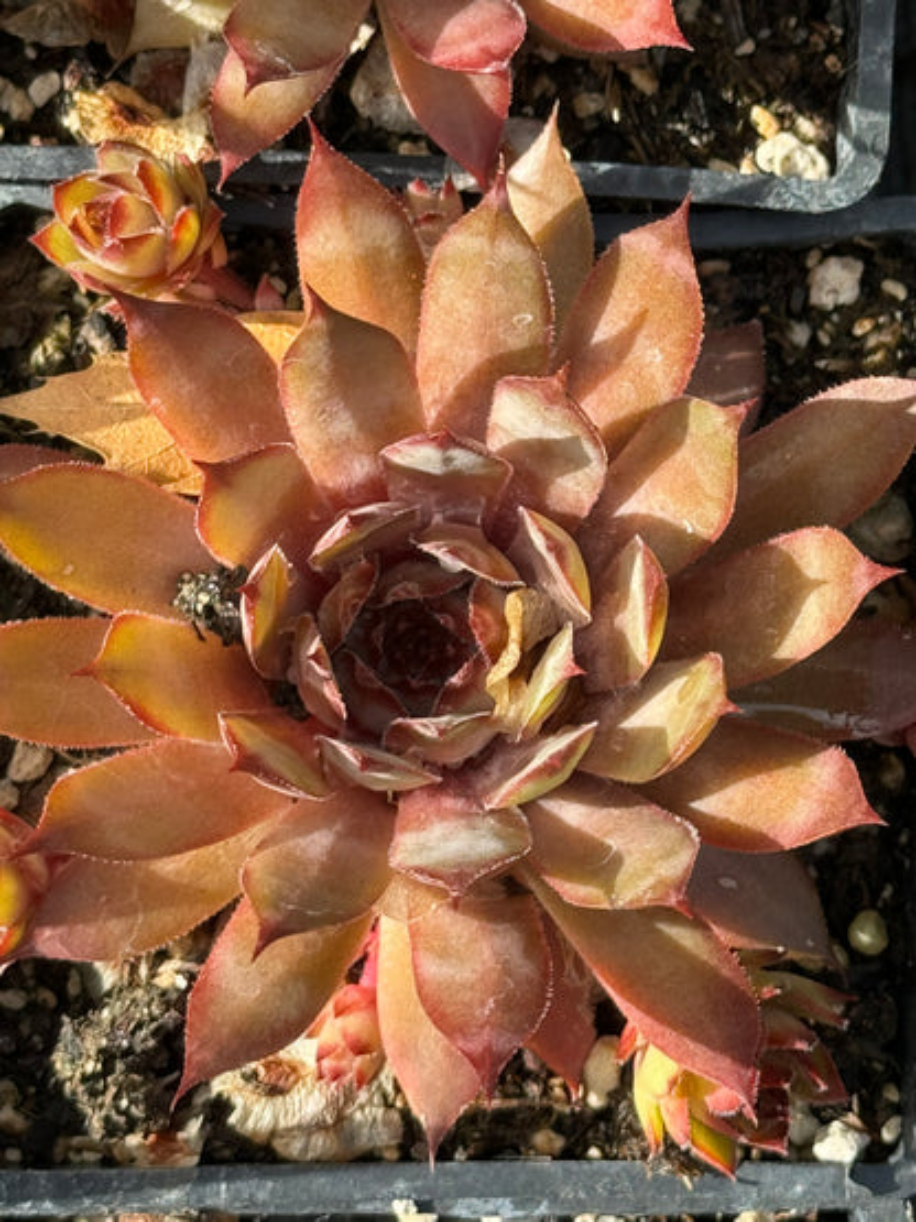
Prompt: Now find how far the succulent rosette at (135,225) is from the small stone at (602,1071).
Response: 3.8 inches.

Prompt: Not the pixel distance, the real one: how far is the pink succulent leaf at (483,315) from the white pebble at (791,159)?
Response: 2.3 inches.

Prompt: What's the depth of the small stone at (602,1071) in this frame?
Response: 9.2 inches.

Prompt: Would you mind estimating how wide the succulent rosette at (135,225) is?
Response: 0.7 inches.

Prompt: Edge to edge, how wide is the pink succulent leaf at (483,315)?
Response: 0.4 inches.

